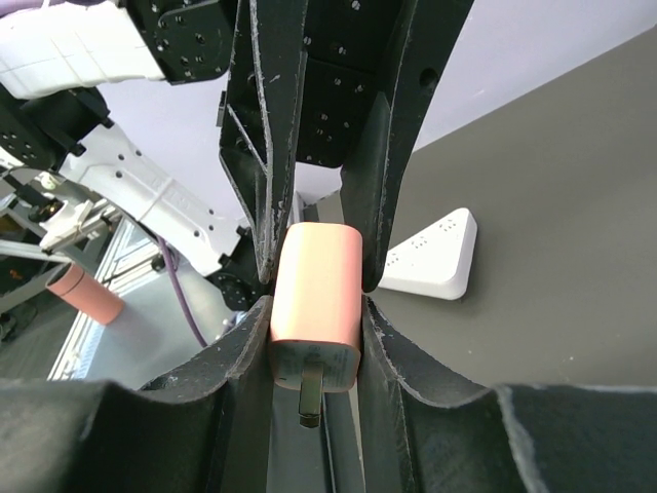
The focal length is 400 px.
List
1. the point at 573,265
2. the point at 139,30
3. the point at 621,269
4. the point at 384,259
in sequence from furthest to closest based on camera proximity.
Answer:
the point at 573,265
the point at 621,269
the point at 139,30
the point at 384,259

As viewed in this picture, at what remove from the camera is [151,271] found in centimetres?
87.9

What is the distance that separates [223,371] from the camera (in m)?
0.081

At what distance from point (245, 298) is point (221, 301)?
20.7 cm

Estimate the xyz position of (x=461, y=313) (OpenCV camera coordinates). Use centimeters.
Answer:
(15.1, 7.2, 45.6)

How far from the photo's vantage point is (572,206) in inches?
18.80

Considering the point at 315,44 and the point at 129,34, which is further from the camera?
the point at 129,34

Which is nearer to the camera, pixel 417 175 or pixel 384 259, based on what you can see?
pixel 384 259

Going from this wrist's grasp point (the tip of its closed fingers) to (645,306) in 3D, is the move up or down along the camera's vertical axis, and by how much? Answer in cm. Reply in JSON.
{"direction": "down", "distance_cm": 3.2}

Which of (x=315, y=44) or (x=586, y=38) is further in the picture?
(x=586, y=38)

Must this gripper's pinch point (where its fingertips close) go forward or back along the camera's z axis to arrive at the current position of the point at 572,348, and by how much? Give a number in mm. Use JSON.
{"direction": "forward", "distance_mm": 225}

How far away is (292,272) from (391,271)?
387mm

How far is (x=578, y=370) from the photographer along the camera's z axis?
1.182ft

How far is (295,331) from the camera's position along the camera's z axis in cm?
10.6

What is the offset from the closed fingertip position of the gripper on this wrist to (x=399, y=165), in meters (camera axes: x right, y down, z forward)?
(0.030, -0.051, 0.001)

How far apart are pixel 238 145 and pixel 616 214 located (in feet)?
1.469

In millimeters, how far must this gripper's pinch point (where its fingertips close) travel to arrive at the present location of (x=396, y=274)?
355

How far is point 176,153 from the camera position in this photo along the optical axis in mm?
753

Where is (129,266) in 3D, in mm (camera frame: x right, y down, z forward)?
(-472, 39, 951)

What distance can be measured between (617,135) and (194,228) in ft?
1.796

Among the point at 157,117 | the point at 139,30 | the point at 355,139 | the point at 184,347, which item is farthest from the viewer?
the point at 157,117

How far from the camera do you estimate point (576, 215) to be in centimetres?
46.7

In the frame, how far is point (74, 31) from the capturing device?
0.934 feet

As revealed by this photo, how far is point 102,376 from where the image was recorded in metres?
0.704

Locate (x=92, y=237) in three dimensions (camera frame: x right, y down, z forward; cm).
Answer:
(-74.3, -3.8, 125.8)

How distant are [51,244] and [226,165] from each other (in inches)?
51.98

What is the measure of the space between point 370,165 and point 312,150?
0.044m
